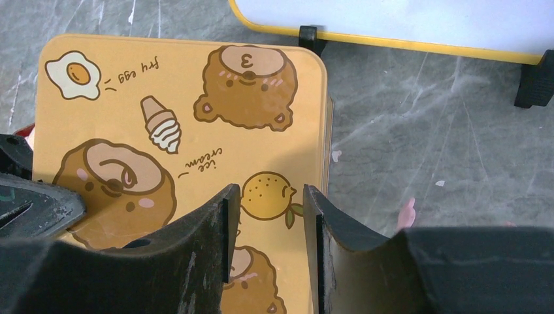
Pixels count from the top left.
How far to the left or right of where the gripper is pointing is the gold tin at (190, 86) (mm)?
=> Left 49 millimeters.
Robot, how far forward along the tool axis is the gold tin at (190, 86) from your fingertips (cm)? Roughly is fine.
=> About 6 centimeters.
